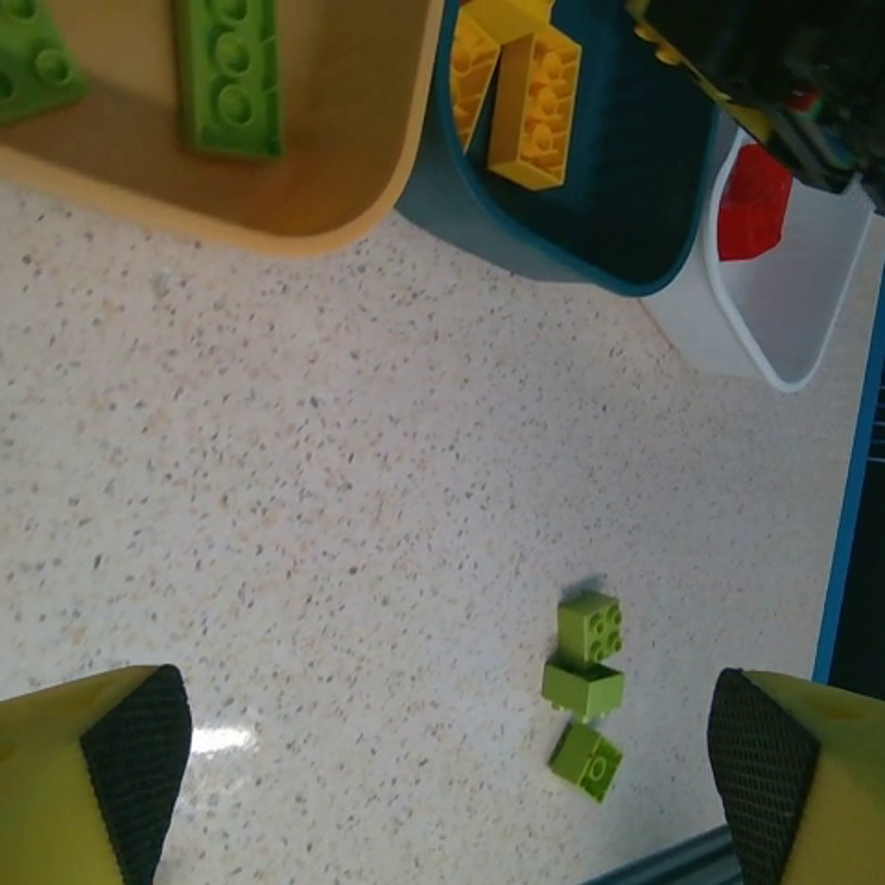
Query: If both were identical tools, which would look smaller to this wrist camera, the green lego at column 227, row 35 or the green brick at column 583, row 760?
Options: the green brick | the green lego
Result: the green brick
Query: Pushing the green lego at column 227, row 35 away from the green brick at column 583, row 760: left or right, camera view?
Options: right | left
Result: left
Query: Taking horizontal pixel position as a number rising toward the right, does the green lego at column 227, row 35 score lower than the green brick at column 583, row 760?
Options: no | yes
Result: yes
Query: Suppose the image is mirrored top-to-bottom; is the green brick at column 583, row 760 then positioned higher in it than the green lego at column 227, row 35?
Options: no | yes
Result: yes
Query: Left or right: which direction should I push the orange container at column 109, row 152 to close its gap with the photo's centre line?
Options: left | right
Result: right
Query: To drag a selection box from the center of the green lego at column 227, row 35 to the center of the green brick at column 583, row 760 in top-origin pixel coordinates, would the y displacement be positive or negative?
Options: negative | positive
Result: positive
